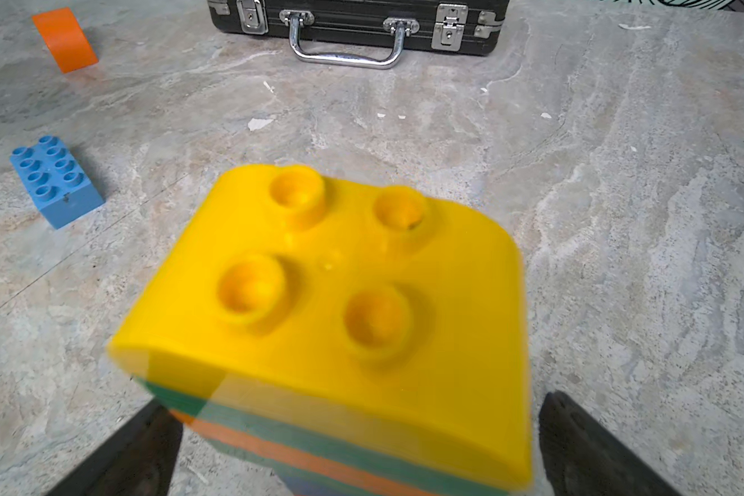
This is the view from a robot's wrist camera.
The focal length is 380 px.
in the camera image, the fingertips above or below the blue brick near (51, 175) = below
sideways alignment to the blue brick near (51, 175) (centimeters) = left by 20.1
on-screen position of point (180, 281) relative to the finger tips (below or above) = above
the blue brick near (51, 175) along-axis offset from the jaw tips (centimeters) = 16.4
